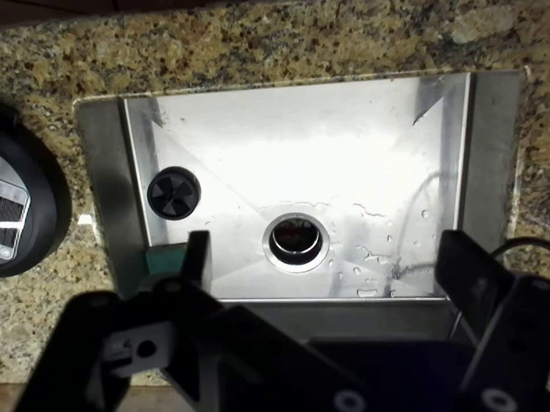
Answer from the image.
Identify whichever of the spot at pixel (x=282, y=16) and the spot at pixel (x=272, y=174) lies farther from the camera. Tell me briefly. I think the spot at pixel (x=272, y=174).
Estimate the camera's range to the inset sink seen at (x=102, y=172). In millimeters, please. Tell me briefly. I'd say 577mm.
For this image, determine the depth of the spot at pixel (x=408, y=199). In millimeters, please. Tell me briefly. Approximately 681mm.
